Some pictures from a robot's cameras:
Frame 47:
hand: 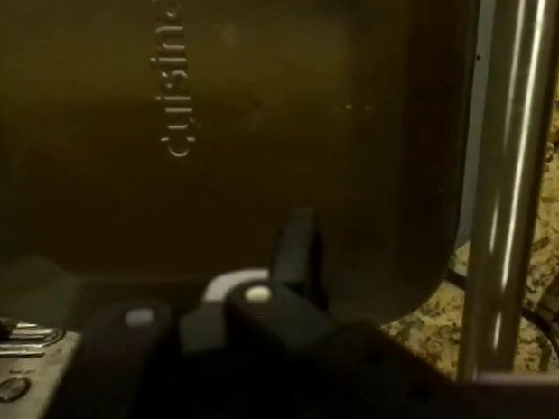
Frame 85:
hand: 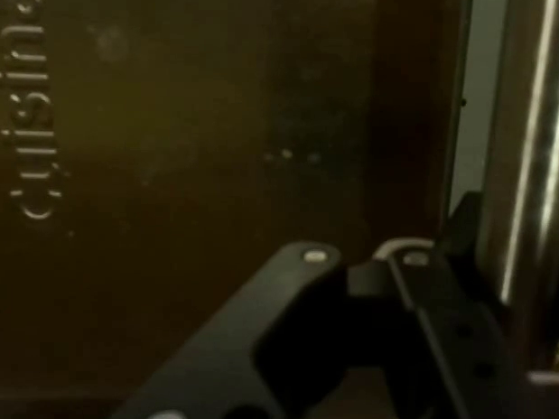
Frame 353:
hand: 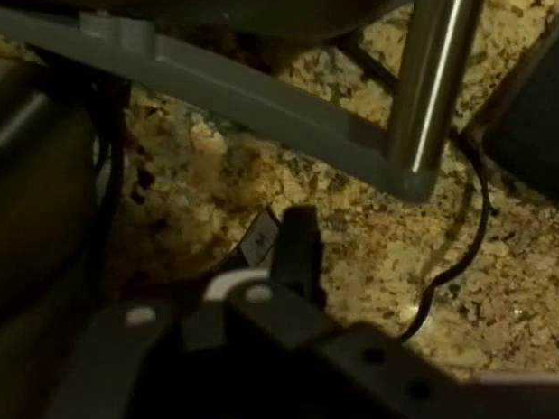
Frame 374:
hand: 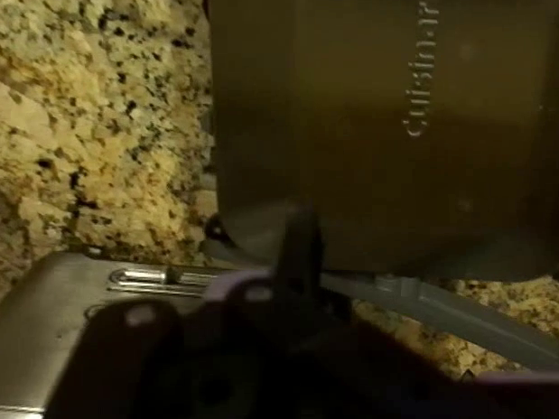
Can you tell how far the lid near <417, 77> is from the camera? about 323 millimeters
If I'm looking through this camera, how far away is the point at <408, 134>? about 338 millimeters
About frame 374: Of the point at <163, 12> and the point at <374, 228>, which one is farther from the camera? the point at <163, 12>
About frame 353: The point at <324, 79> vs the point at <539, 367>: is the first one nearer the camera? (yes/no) yes
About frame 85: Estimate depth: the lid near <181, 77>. about 161 millimeters
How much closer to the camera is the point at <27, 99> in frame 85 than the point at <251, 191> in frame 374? 214 millimeters
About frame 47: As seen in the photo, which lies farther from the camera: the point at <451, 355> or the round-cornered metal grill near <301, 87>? the point at <451, 355>
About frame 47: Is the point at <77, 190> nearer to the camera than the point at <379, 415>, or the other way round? the point at <379, 415>
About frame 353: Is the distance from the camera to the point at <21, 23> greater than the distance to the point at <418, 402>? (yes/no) yes
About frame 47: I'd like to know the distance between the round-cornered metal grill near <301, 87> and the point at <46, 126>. about 95 millimeters
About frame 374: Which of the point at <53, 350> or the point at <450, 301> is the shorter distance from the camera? the point at <450, 301>
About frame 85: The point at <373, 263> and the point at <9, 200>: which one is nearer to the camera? the point at <373, 263>
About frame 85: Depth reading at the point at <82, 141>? about 169 millimeters
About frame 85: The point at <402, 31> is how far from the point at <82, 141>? about 82 millimeters
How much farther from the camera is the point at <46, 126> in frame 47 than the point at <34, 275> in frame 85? 67 millimeters
